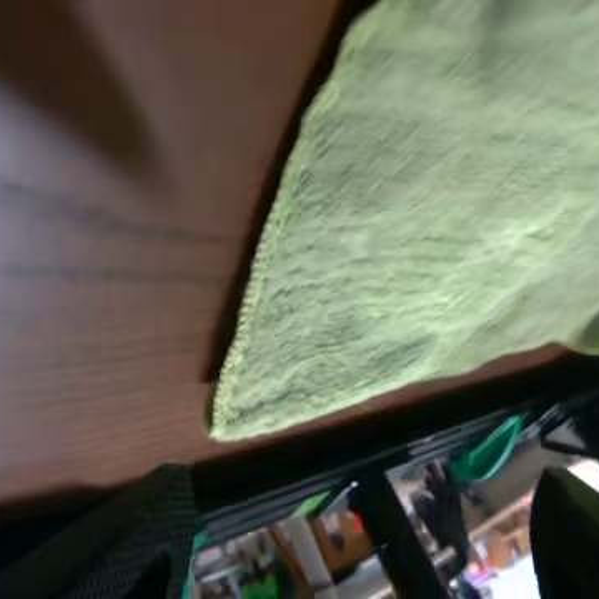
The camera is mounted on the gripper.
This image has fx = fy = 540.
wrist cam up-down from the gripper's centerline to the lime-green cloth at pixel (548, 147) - 4.3 cm up
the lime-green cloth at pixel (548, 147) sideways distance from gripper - 5.6 cm right
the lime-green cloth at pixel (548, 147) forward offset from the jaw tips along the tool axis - 8.9 cm
